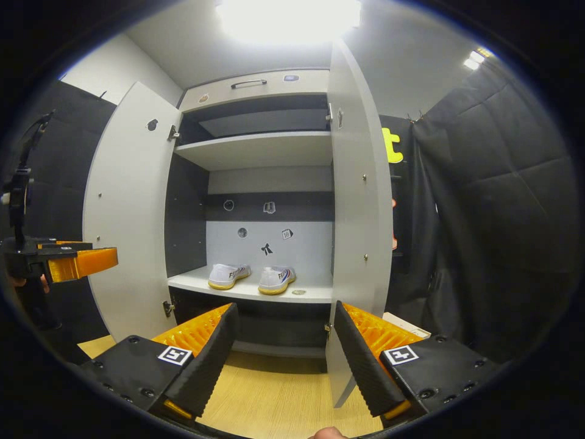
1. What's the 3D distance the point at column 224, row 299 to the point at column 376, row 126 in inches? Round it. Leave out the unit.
30
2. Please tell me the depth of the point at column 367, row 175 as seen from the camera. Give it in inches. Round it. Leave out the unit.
7
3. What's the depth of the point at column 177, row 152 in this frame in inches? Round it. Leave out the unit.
19
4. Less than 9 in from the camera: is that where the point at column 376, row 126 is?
Yes.
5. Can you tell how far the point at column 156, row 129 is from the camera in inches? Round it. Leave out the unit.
15
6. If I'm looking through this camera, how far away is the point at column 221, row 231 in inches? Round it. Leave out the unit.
28
